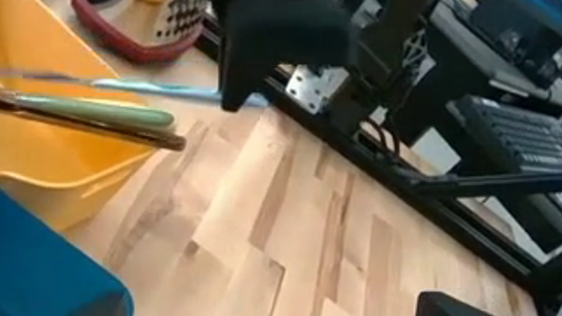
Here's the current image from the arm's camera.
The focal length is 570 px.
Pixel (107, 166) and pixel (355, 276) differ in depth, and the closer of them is pixel (107, 166).
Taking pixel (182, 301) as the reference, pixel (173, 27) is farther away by 21 cm.
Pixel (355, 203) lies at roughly 68 cm from the camera.
